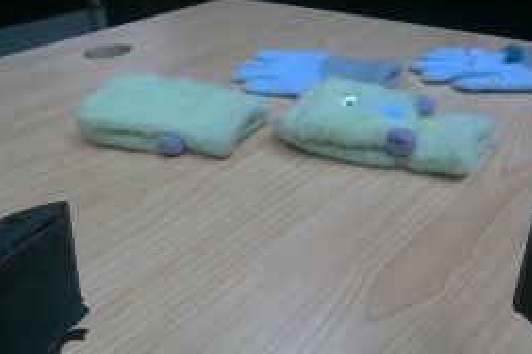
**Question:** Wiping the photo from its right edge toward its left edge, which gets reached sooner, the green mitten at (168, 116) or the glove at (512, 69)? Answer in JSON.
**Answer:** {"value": "the glove"}

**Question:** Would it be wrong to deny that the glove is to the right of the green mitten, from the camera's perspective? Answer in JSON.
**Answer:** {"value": "yes"}

